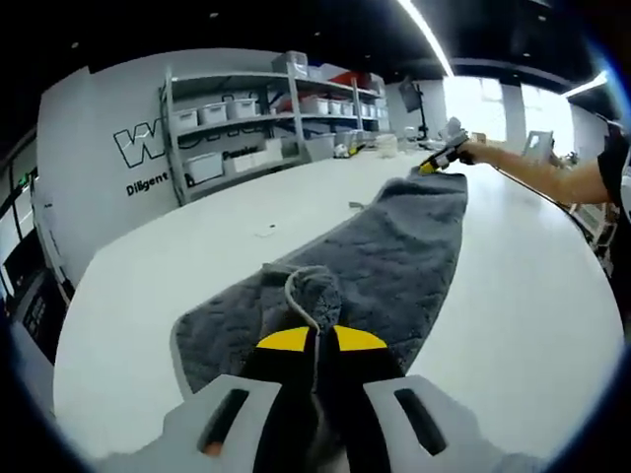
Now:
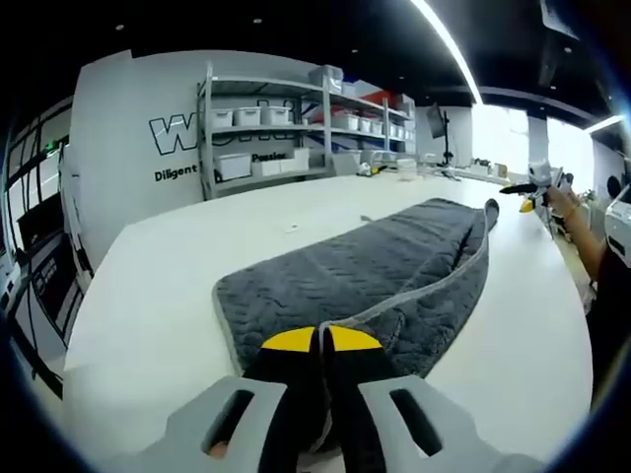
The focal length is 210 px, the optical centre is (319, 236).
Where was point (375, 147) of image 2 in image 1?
[348, 128]
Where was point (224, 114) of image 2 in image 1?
[188, 115]
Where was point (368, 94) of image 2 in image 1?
[335, 76]
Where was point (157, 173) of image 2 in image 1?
[128, 187]
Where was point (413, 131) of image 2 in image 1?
[385, 108]
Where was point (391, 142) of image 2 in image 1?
[364, 122]
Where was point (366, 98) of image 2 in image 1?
[333, 80]
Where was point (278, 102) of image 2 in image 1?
[243, 95]
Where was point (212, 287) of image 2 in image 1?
[175, 333]
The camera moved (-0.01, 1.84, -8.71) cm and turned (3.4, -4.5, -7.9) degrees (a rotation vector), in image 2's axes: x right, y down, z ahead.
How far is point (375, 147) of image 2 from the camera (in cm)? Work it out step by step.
Match in image 1: (348, 128)
Lens distortion: too large to triangulate
Depth by eye ≈ 418.3 cm
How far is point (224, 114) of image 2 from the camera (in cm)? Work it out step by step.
Match in image 1: (188, 115)
Lens distortion: too large to triangulate
Depth by eye ≈ 175.1 cm
